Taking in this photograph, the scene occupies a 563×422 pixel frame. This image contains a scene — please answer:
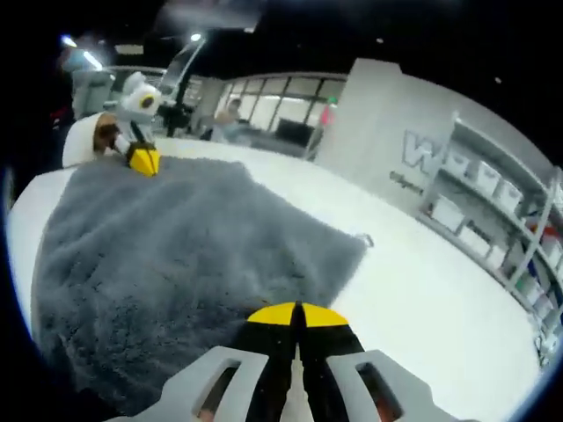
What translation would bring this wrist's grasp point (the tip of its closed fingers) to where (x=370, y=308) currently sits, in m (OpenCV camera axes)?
(0.061, 0.029, 0.024)

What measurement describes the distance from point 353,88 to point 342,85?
1.040 meters

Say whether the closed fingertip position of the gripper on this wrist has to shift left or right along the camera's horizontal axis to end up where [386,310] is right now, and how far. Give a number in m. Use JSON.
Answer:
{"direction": "right", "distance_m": 0.081}

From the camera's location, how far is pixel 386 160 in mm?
2250

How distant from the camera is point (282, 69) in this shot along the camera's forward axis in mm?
3611

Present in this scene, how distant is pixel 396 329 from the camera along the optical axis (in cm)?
13.2

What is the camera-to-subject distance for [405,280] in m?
0.217

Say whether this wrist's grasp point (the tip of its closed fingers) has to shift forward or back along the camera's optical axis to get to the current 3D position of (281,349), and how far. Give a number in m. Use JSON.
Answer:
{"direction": "back", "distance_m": 0.063}

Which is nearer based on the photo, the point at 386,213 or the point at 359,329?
the point at 359,329

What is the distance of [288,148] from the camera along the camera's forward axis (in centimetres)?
252.8

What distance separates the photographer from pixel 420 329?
13.5 centimetres

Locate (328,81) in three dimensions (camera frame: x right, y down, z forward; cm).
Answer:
(74.7, -293.2, 314.3)

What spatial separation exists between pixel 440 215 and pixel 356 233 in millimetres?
1981

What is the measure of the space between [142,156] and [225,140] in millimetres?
2412

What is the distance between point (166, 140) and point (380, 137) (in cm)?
252.1

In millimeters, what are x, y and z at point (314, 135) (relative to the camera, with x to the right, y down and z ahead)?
(310, -1226, 2558)

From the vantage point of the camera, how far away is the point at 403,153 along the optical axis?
210.7 cm

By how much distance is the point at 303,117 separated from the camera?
3.667 meters

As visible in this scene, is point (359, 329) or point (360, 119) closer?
point (359, 329)

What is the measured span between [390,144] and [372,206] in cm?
215.4

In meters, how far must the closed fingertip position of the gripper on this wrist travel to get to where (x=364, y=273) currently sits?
0.105

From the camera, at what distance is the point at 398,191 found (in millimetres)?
2224

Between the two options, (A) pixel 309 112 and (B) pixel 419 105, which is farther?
(A) pixel 309 112

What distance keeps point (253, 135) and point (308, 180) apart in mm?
1970

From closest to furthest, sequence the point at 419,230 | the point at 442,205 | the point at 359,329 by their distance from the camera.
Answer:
the point at 359,329 < the point at 419,230 < the point at 442,205

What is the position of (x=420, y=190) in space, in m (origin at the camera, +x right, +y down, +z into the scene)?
(1.663, -0.377, 2.037)

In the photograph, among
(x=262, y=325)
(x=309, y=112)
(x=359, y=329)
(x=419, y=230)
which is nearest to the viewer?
(x=262, y=325)
